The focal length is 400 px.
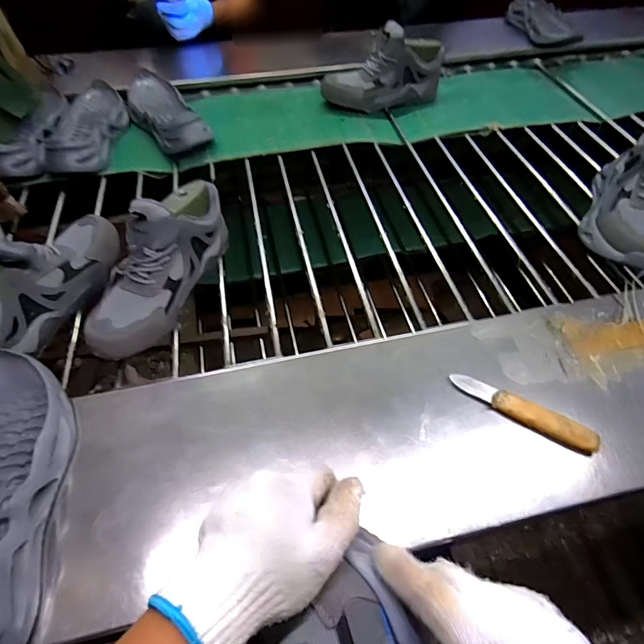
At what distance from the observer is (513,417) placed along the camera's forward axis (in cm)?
45.3

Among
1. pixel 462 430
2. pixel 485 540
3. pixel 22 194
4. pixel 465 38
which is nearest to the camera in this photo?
pixel 462 430

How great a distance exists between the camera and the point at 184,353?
0.807m

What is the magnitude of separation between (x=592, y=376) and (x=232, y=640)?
482 millimetres

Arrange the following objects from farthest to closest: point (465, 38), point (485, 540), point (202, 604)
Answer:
point (465, 38), point (485, 540), point (202, 604)

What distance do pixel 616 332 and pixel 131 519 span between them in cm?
62.3

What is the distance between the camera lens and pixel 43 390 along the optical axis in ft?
1.481

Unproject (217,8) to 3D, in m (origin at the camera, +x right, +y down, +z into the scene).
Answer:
(-0.293, -0.876, 1.117)

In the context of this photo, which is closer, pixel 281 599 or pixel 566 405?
pixel 281 599

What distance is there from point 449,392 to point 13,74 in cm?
111.7

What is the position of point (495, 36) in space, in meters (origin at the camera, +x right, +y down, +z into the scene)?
(0.535, -0.880, 1.236)

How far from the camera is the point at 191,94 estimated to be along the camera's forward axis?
1010 mm

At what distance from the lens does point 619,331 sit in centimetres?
53.1

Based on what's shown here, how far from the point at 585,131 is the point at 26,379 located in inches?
45.24

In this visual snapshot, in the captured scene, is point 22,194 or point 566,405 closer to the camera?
point 566,405

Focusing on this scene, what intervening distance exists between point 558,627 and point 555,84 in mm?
1222

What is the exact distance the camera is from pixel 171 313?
0.550m

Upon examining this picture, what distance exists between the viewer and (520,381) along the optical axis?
1.608 ft

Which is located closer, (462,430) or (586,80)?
(462,430)

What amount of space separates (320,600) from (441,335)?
351mm

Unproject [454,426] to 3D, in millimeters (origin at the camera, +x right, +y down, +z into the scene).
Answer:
(149, 118, 452)

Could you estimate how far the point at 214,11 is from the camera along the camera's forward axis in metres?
1.114

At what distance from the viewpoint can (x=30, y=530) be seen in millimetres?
367
